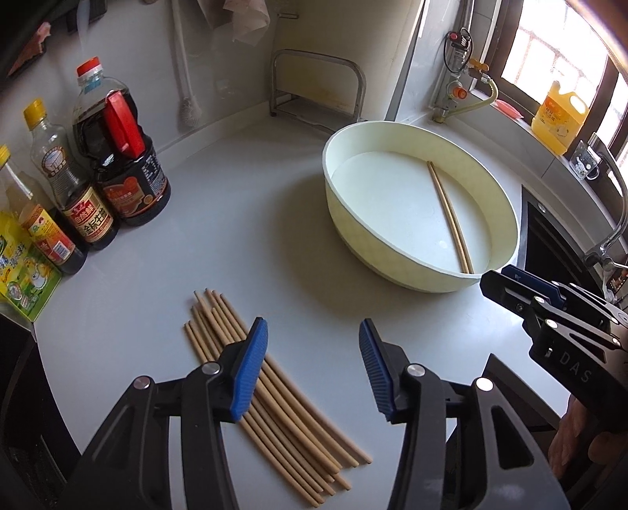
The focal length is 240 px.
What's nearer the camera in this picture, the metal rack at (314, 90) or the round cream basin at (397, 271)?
the round cream basin
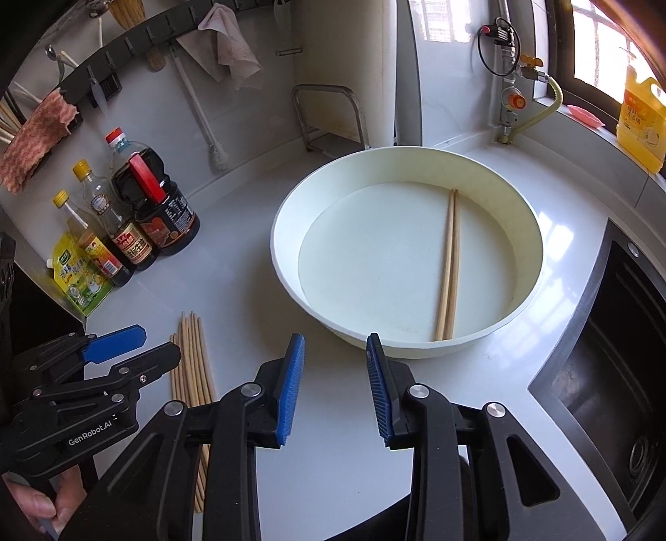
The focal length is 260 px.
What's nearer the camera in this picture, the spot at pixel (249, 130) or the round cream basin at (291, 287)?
the round cream basin at (291, 287)
